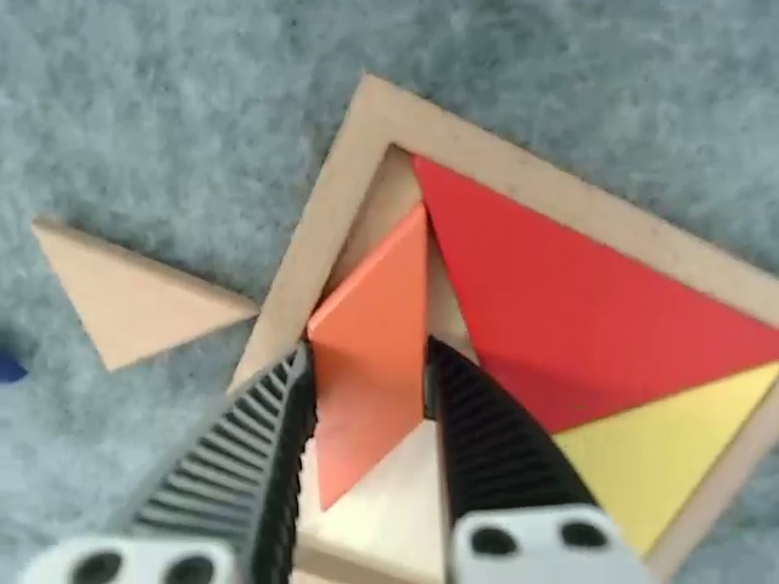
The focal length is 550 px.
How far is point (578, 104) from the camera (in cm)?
11.8
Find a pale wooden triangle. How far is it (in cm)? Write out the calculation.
Location: (123, 298)
Edge pixels: (106, 367), (149, 258)
Size in the image = √((149 − 106)² + (367 − 258)²) = 117 px
Physical size ≈ 2.6 cm
Depth = focal length × physical size ÷ size in the image = 550 × 2.6 ÷ 117 = 12.2 cm
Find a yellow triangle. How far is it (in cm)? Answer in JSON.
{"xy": [645, 451], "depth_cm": 13.9}
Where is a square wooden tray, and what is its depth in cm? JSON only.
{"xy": [326, 224], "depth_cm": 11.7}
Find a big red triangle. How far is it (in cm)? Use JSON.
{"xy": [572, 305], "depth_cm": 12.5}
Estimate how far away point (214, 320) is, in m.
0.120
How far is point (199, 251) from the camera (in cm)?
12.3
